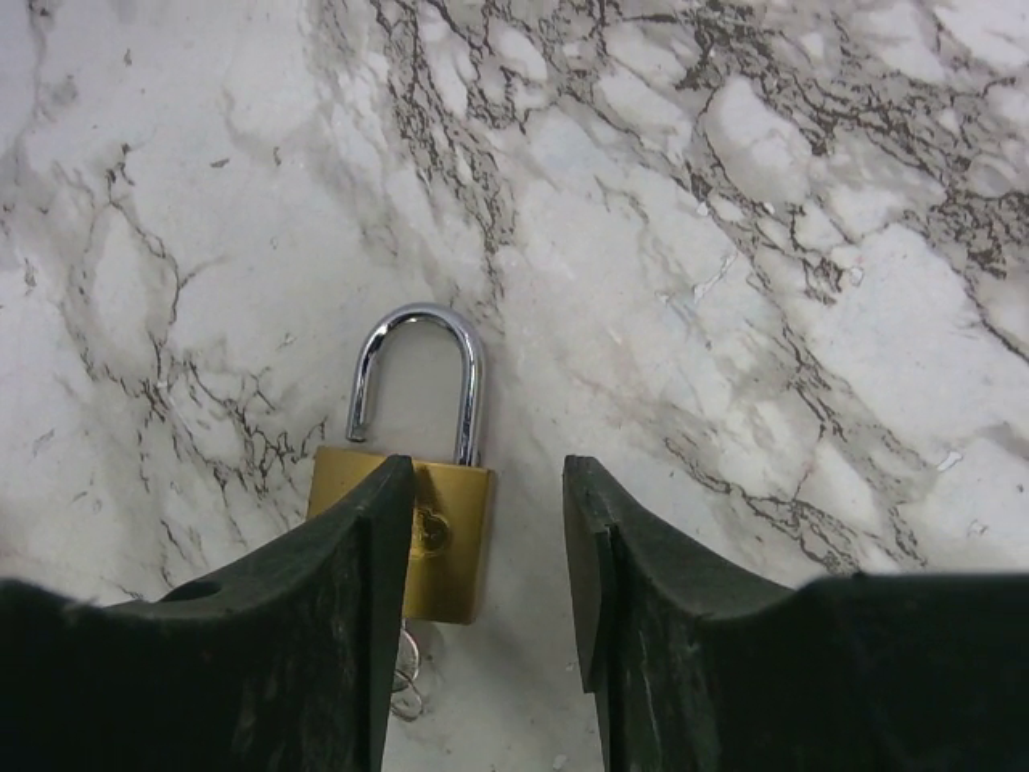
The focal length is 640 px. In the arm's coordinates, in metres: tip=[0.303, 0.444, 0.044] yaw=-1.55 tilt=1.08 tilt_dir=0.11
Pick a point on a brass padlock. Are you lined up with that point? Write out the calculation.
Brass padlock: at (455, 491)
Going straight down, the gripper lands at: (505, 472)
Gap right in the image ≈ -0.011 m
Gap up in the image ≈ -0.005 m
Image right, in the arm's axes = (cos(yaw), sin(yaw)) = (cos(-1.55), sin(-1.55)) = (0.021, -1.000)
Image up, in the arm's axes = (-sin(yaw), cos(yaw)) = (1.000, 0.021)
Move = gap right · image right + gap up · image up = -0.011 · (0.021, -1.000) + (-0.005) · (1.000, 0.021) = (-0.005, 0.011) m
Target = tip + move = (0.303, 0.444) + (-0.005, 0.011) = (0.298, 0.455) m
Distance to move = √((-0.005)² + 0.011²) = 0.012 m
Lined up (within 0.02 m)? 0.012 < 0.02, so yes
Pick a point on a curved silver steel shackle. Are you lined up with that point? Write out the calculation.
Curved silver steel shackle: at (420, 312)
Going straight down, the gripper lands at: (505, 472)
Gap right in the image ≈ -0.024 m
Gap up in the image ≈ 0.046 m
Image right, in the arm's axes = (cos(yaw), sin(yaw)) = (cos(-1.55), sin(-1.55)) = (0.021, -1.000)
Image up, in the arm's axes = (-sin(yaw), cos(yaw)) = (1.000, 0.021)
Move = gap right · image right + gap up · image up = -0.024 · (0.021, -1.000) + 0.046 · (1.000, 0.021) = (0.045, 0.025) m
Target = tip + move = (0.303, 0.444) + (0.045, 0.025) = (0.348, 0.469) m
Distance to move = √(0.045² + 0.025²) = 0.051 m
Lined up (within 0.02 m)? 0.051 ≥ 0.02, so no
